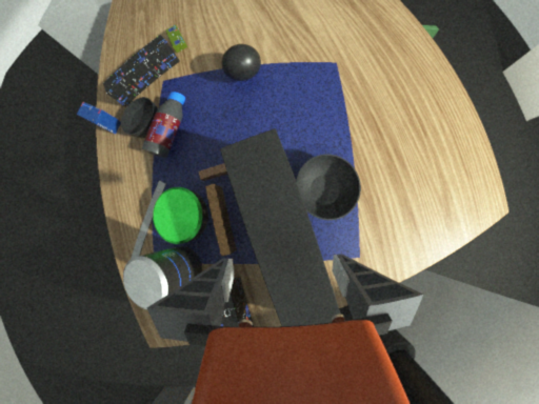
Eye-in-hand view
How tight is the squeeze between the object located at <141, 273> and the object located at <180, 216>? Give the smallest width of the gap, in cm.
0.6

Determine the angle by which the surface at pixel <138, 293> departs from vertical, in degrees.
90

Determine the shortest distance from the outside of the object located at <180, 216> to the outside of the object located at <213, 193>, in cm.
1.6

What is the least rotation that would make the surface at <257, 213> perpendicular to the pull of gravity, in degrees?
0

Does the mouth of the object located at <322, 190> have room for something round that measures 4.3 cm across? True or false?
True.

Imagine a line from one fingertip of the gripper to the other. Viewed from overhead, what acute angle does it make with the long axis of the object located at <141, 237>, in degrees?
64

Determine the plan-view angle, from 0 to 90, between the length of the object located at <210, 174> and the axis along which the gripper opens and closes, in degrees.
13

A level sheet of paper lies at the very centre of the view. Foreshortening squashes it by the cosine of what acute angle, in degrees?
6

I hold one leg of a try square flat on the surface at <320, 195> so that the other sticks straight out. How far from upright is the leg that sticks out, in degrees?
0

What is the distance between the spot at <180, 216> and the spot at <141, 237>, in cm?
10.7

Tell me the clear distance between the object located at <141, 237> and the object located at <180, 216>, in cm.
1.3

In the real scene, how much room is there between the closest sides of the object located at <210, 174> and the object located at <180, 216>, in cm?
2.1

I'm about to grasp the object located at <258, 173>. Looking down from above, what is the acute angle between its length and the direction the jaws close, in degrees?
72

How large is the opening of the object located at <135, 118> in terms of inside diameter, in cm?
7.2

